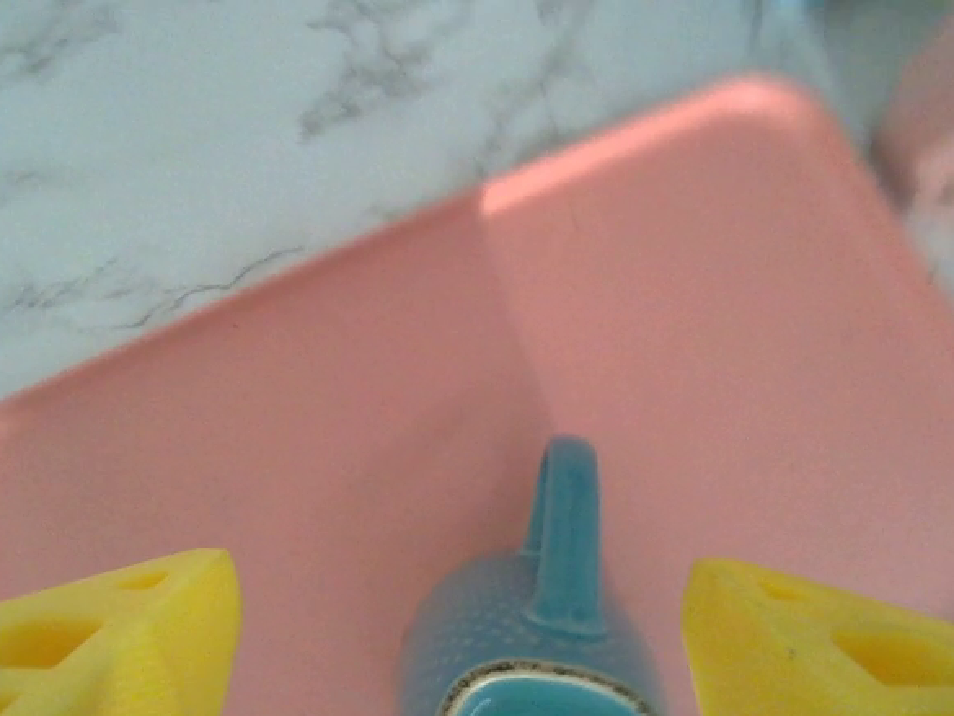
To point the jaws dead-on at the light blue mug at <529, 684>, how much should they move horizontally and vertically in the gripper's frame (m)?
right: 0.014 / down: 0.044
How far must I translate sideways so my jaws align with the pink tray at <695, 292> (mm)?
right: 90
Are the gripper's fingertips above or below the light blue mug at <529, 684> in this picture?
Above.
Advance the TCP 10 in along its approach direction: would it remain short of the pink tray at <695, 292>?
Nope.
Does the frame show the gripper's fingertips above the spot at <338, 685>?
Yep.
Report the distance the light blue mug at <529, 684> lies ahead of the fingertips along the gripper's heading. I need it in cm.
1.5
